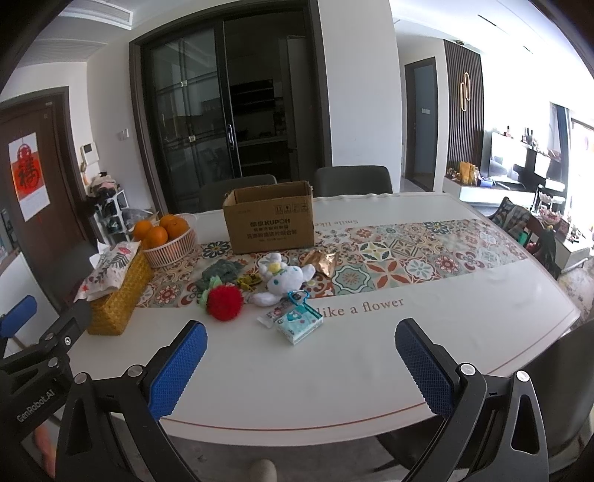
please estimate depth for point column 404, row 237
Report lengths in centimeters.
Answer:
64.5 cm
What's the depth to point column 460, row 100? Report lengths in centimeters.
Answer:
181.4 cm
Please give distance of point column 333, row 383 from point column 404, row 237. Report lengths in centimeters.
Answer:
49.4 cm
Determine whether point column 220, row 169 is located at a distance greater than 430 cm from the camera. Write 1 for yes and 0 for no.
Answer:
0
